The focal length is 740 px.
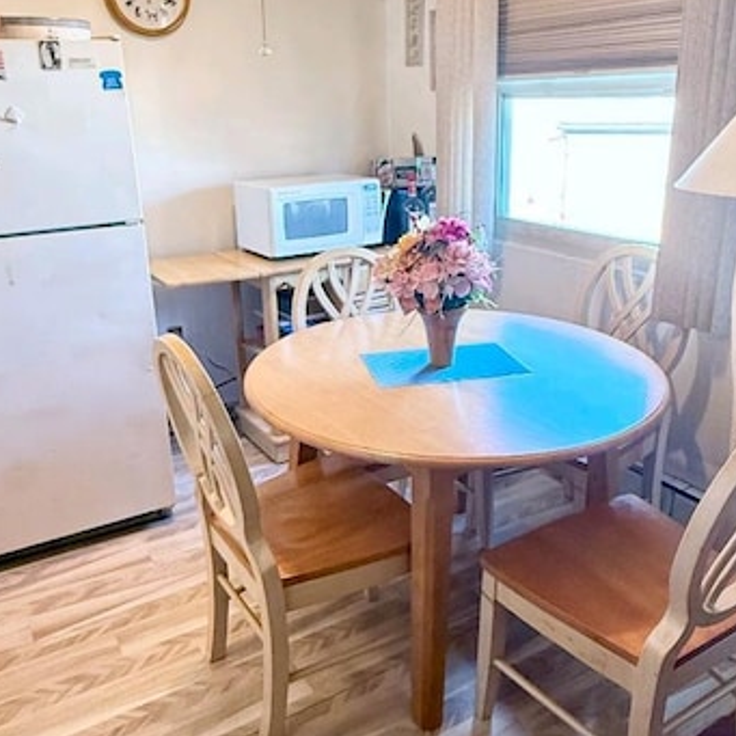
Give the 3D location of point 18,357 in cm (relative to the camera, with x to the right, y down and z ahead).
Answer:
(-108, -4, 229)

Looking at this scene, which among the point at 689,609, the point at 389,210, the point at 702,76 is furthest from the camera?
the point at 389,210

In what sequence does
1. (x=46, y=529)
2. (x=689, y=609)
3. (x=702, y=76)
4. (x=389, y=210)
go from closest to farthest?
(x=689, y=609) < (x=702, y=76) < (x=46, y=529) < (x=389, y=210)

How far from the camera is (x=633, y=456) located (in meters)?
2.23

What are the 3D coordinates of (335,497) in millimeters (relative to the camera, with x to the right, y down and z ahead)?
(-84, 331, 1937)

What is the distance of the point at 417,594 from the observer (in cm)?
176

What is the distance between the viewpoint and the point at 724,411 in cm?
238

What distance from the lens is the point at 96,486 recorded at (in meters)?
2.54

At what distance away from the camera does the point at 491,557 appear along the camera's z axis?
1698mm

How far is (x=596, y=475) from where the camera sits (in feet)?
6.35

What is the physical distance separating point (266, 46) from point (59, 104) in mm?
1293

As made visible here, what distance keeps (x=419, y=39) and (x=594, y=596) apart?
103 inches

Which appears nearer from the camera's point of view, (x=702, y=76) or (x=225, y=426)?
(x=225, y=426)

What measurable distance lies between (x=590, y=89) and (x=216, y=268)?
1570 millimetres

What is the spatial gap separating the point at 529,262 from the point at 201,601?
1785mm

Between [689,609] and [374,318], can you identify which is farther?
[374,318]

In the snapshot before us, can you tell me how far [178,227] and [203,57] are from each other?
2.39 feet

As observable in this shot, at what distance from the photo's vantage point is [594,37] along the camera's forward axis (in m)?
2.47

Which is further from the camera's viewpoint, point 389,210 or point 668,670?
point 389,210

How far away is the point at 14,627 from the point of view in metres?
2.22

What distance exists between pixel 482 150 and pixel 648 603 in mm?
1953

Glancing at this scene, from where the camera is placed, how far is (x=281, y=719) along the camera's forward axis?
1.75 m

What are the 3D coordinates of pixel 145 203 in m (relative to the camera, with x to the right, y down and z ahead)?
(-0.95, -0.70, 3.11)
